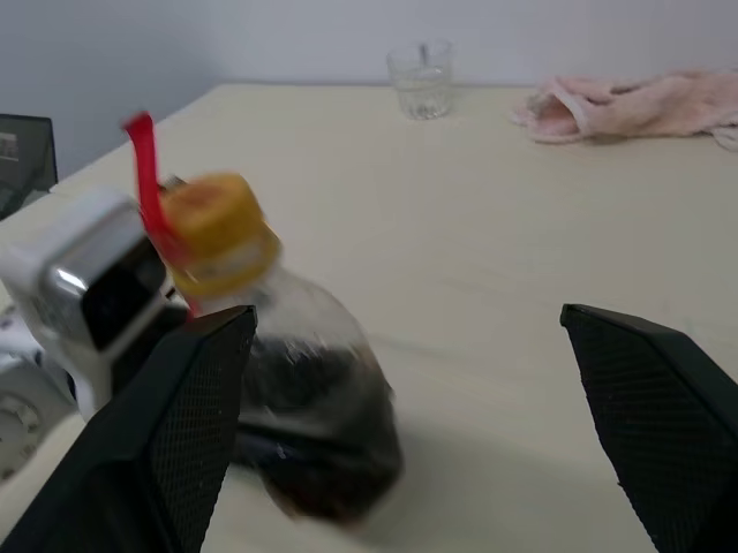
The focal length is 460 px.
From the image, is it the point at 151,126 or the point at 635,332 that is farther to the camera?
the point at 151,126

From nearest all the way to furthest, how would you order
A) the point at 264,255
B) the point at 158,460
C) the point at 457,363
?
1. the point at 158,460
2. the point at 264,255
3. the point at 457,363

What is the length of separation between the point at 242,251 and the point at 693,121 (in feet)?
1.767

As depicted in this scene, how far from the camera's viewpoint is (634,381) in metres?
0.077

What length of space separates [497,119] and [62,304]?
0.550 meters

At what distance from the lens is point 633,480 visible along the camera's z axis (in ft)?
0.253

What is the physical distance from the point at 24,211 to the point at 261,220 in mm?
713

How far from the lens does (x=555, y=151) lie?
0.495 meters

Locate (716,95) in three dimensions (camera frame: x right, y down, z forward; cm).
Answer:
(38.0, -19.4, 48.3)

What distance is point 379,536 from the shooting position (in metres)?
0.231

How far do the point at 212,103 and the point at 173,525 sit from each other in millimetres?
893

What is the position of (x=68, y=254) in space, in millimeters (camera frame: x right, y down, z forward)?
(-94, -7, 143)

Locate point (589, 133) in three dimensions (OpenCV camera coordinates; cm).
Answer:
(24.4, -15.4, 48.5)

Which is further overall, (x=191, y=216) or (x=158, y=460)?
(x=191, y=216)

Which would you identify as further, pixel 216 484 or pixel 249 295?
pixel 249 295

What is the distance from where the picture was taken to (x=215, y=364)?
78 mm

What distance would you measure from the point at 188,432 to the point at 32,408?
8.02 inches

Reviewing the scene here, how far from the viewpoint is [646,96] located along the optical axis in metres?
0.487

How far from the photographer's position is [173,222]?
0.120 metres

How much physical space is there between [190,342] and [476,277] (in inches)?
12.58

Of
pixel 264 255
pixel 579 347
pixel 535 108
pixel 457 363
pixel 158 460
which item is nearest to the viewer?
pixel 158 460

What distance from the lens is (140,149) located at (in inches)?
4.51

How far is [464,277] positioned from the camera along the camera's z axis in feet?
1.225
